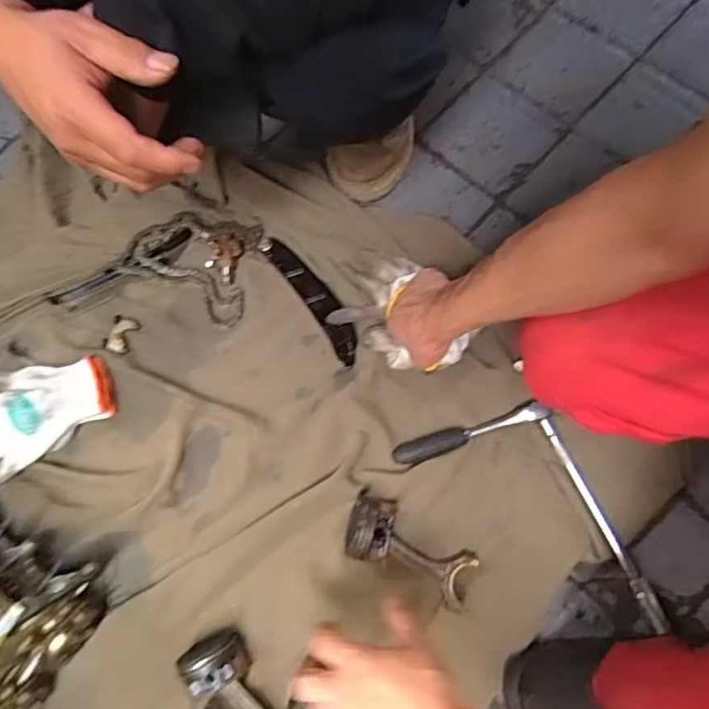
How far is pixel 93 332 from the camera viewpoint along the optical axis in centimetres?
73.4

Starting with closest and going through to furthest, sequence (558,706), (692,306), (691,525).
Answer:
(692,306) → (558,706) → (691,525)

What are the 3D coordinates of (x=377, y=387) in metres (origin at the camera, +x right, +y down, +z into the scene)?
(0.025, 0.040, 0.712)

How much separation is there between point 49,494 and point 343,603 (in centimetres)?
37.1

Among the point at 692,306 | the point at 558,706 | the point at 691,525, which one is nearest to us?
the point at 692,306

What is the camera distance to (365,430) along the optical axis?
0.701 m

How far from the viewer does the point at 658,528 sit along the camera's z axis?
0.661 m

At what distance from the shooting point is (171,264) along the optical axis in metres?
0.755

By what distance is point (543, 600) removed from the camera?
2.123 feet

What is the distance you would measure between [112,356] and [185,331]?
9.8cm

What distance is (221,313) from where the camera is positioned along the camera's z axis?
29.36 inches

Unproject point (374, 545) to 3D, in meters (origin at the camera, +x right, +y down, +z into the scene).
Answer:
(0.017, 0.203, 0.615)

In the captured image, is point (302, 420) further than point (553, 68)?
No

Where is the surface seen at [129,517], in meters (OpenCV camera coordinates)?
(-0.270, 0.193, 0.659)

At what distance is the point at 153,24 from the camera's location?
0.353 meters

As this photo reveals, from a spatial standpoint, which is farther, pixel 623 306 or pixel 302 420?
pixel 302 420

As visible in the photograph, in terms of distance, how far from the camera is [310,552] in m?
0.654

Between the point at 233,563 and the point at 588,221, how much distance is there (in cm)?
51.4

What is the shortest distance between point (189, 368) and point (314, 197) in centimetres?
28.2

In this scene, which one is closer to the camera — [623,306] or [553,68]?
[623,306]

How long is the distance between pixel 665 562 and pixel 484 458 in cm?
21.1

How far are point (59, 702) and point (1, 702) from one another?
0.071m

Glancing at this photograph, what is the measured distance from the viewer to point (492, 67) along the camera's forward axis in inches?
31.63
